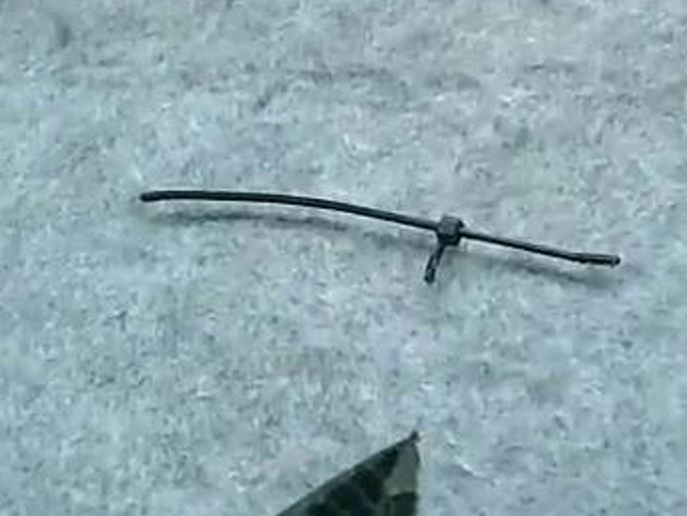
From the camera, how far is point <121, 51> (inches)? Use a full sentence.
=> Measured from the camera, point <121, 51> is 9.6 in away.
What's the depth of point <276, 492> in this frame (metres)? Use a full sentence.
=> The estimated depth of point <276, 492> from the camera is 0.178 m.
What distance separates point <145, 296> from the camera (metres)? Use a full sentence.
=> Measured from the camera, point <145, 296> is 0.211 m away.
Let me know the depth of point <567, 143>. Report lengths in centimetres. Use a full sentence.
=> From the viewpoint of this photo, point <567, 143> is 18.4 cm away.
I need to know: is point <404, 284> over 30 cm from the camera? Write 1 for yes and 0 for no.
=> 0
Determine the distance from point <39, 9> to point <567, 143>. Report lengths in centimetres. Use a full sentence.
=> As the crow flies, point <39, 9> to point <567, 143> is 15.7 cm.
